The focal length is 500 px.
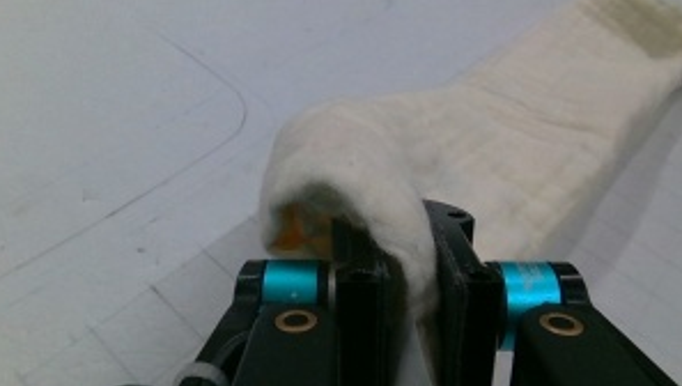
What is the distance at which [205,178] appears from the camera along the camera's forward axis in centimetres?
18.2

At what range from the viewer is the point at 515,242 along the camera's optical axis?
0.508ft

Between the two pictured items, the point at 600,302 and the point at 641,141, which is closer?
the point at 600,302

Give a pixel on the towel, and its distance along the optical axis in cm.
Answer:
(515, 139), 18.5 cm

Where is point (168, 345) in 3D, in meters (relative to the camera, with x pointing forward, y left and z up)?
(0.138, 0.048, -0.043)

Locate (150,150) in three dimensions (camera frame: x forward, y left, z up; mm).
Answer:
(188, 71, 16)

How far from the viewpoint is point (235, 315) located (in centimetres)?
7.9

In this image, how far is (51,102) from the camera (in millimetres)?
199

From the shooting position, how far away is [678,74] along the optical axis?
0.25 metres

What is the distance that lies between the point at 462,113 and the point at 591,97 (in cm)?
6.4

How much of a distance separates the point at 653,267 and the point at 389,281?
5.61 inches

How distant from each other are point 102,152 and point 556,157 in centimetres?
16.6

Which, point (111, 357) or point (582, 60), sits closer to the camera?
point (111, 357)

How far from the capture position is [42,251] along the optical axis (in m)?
0.15

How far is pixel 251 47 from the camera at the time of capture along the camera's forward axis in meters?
0.24

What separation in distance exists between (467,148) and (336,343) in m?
0.13

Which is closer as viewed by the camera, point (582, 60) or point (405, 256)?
point (405, 256)

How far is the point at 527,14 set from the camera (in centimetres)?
30.1
